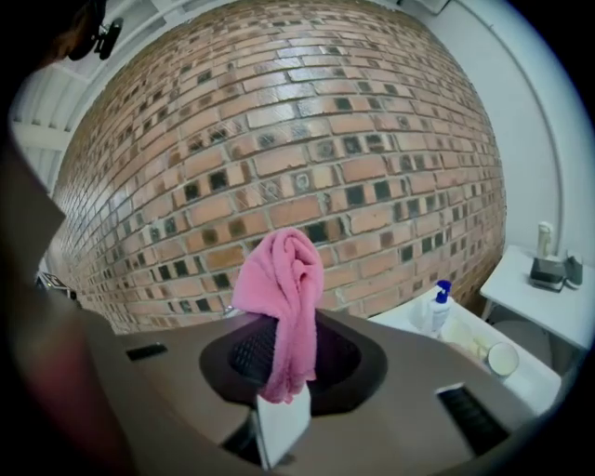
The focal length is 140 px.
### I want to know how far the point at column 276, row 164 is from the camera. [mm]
About 287 millimetres.

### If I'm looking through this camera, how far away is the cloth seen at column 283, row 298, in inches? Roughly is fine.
About 4 inches.

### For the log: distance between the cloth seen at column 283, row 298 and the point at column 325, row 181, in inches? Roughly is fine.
About 11 inches.

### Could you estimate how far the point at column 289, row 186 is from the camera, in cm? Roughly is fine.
About 30 centimetres.

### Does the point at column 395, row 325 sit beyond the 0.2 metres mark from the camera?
Yes.

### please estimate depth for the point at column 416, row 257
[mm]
About 338 millimetres.

